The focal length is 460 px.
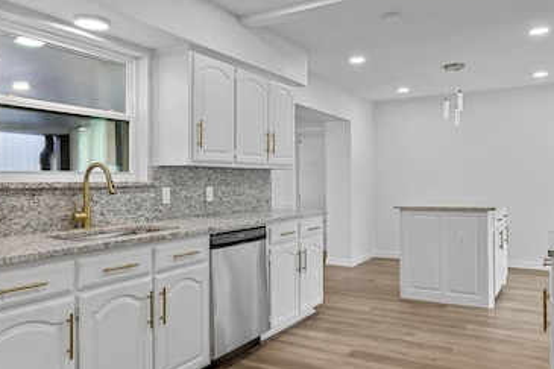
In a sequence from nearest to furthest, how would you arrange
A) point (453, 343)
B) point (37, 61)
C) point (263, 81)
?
1. point (37, 61)
2. point (453, 343)
3. point (263, 81)

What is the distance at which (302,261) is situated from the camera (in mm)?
3949

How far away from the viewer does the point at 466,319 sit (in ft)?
13.0

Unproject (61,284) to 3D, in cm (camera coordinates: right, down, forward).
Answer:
(-92, 43, 201)

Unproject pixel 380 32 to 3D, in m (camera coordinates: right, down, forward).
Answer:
(0.91, -1.33, 3.97)

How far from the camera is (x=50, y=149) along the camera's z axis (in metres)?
2.84

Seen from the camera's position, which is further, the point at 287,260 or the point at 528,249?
the point at 528,249

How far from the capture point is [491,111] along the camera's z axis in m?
6.45

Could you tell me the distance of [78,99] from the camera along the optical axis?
3.02 metres

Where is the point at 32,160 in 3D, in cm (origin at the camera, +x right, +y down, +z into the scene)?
(-142, -14, 272)

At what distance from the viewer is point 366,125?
23.4 feet

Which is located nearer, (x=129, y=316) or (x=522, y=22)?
(x=129, y=316)

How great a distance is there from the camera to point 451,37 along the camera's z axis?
408cm

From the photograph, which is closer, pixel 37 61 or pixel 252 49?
pixel 37 61

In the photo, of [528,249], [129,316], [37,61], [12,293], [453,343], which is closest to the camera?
[12,293]

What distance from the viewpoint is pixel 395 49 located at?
4.46m

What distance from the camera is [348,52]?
4584 mm

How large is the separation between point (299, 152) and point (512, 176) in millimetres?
3258

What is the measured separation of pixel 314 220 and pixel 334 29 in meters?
1.68

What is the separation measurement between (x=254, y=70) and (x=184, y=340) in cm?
230

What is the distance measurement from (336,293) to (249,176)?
1701 millimetres

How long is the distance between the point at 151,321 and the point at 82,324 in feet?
1.36

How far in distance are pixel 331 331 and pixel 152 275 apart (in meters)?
1.83
